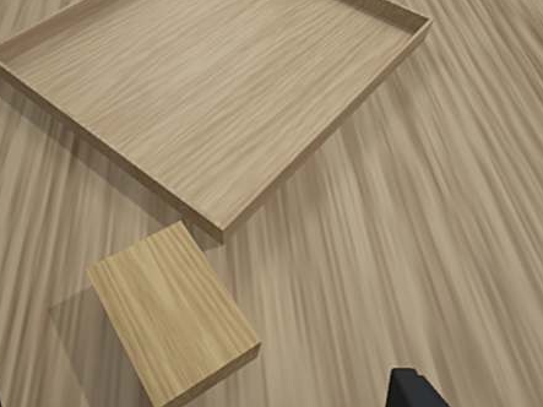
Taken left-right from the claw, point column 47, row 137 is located 9.6 cm left.
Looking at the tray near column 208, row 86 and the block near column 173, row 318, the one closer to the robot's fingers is the block.
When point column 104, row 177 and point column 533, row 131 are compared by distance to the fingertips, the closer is point column 104, row 177.
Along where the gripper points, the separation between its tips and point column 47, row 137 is 13.7 cm.
